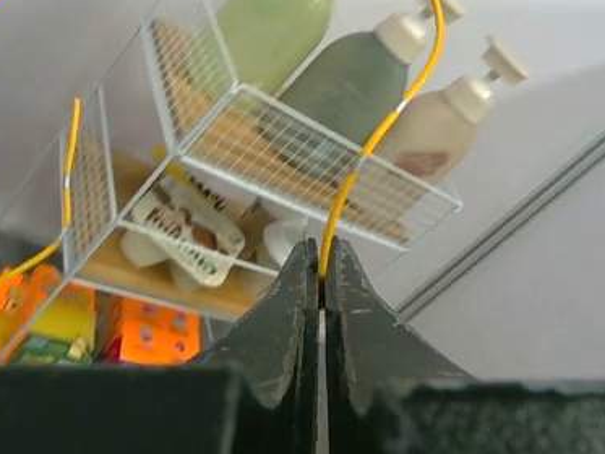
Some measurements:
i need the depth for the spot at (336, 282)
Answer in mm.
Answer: 114 mm.
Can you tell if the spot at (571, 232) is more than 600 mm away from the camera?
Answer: Yes.
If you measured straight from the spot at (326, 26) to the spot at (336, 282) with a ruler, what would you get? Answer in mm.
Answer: 473 mm.
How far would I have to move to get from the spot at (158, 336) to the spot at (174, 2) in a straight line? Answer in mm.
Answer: 387 mm.
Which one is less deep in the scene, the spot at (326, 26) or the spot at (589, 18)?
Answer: The spot at (326, 26).
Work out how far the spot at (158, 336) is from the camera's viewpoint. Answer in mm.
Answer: 770 mm.
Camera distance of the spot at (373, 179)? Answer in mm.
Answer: 602 mm.
